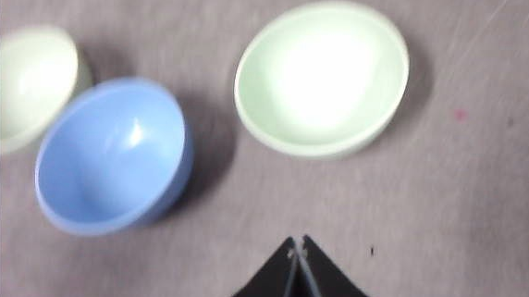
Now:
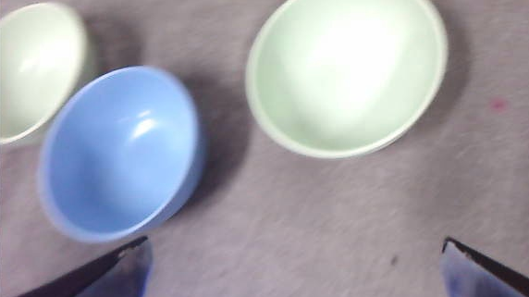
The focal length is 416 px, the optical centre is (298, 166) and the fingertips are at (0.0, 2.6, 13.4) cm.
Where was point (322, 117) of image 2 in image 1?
[303, 126]
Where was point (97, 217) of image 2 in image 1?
[87, 214]
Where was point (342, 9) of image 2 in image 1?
[319, 37]
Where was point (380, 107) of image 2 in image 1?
[355, 117]
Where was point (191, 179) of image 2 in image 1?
[179, 180]
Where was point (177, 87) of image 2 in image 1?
[168, 99]
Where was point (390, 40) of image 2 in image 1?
[362, 62]
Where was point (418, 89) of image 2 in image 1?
[387, 99]
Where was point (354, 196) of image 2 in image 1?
[334, 195]
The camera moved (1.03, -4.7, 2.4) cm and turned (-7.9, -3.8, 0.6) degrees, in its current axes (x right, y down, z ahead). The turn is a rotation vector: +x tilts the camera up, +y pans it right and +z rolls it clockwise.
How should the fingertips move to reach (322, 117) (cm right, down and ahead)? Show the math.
In image 1: (303, 126)
Lens distortion: small
Corrected for the turn = (303, 126) rotated by (7.9, 3.8, -0.6) degrees = (330, 67)
Shift in y = 67 − 117 = -50 px
Pixels from centre = 67 − 166 = -99 px
Depth = (focal length × move down − pixels from centre × move ahead) ÷ shift = (416 × (-4.7) − (-99) × 2.4) ÷ (-50) = (-1955.2 − (-237.6)) ÷ (-50) = -1717.6 ÷ (-50) = 34.4 cm
Right of the camera = (x − centre x) × depth ÷ focal length = (322 − 298) × 34.4 ÷ 416 = 2.0 cm
Down from the camera = (y − centre y) × depth ÷ focal length = (117 − 166) × 34.4 ÷ 416 = -4.1 cm
From the fingertips = (right, down, depth) − fingertips = (2.0, -4.1, 34.4) − (0.0, 2.6, 13.4) = (2.0, -6.7, 21.0) cm
Between the fingers? no
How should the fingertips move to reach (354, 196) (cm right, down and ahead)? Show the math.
In image 1: (334, 195)
Lens distortion: small
Corrected for the turn = (334, 195) rotated by (7.9, 3.8, -0.6) degrees = (362, 137)
Shift in y = 137 − 196 = -59 px
Pixels from centre = 137 − 166 = -29 px
Depth = (focal length × move down − pixels from centre × move ahead) ÷ shift = (416 × (-4.7) − (-29) × 2.4) ÷ (-59) = (-1955.2 − (-69.6)) ÷ (-59) = -1885.6 ÷ (-59) = 32.0 cm
Right of the camera = (x − centre x) × depth ÷ focal length = (354 − 298) × 32.0 ÷ 416 = 4.3 cm
Down from the camera = (y − centre y) × depth ÷ focal length = (196 − 166) × 32.0 ÷ 416 = 2.3 cm
From the fingertips = (right, down, depth) − fingertips = (4.3, 2.3, 32.0) − (0.0, 2.6, 13.4) = (4.3, -0.3, 18.6) cm
Between the fingers? no
